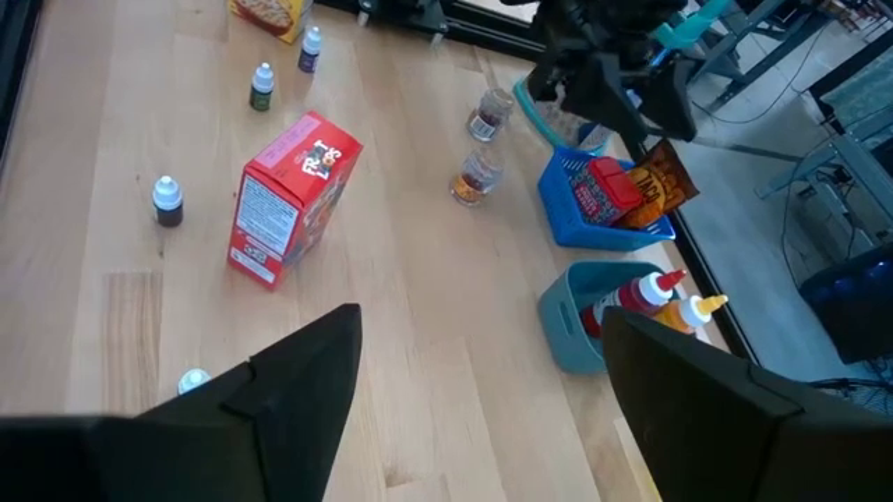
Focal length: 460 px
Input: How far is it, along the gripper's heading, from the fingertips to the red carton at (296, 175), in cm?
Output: 17 centimetres
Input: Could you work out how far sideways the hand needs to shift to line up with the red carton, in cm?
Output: 10 centimetres to the left
